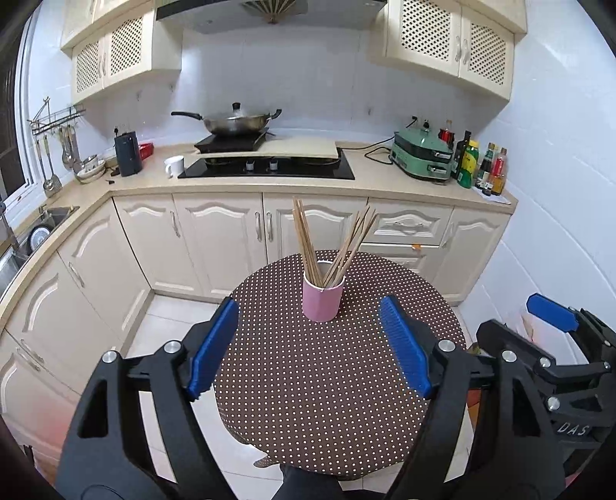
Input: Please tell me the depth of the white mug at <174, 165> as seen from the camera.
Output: 877mm
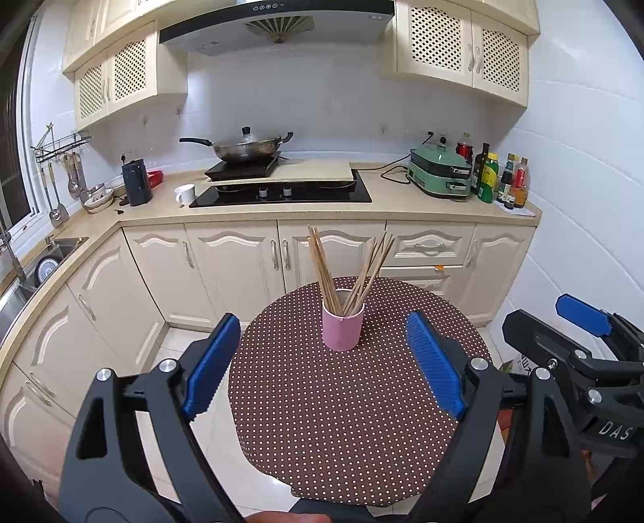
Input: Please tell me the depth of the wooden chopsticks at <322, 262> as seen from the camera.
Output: 469mm
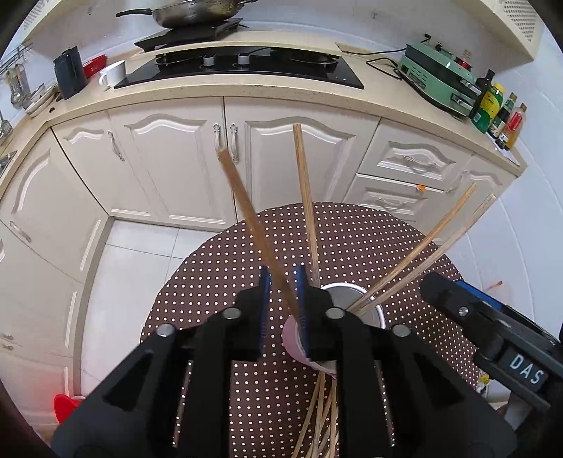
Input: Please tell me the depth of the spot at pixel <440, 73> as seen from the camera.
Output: 438mm
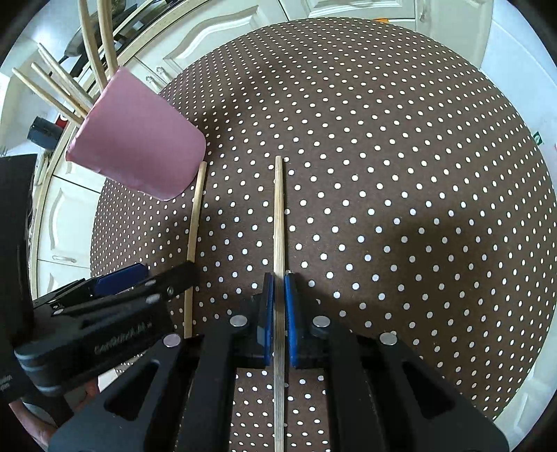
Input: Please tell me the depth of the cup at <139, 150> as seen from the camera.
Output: 119mm
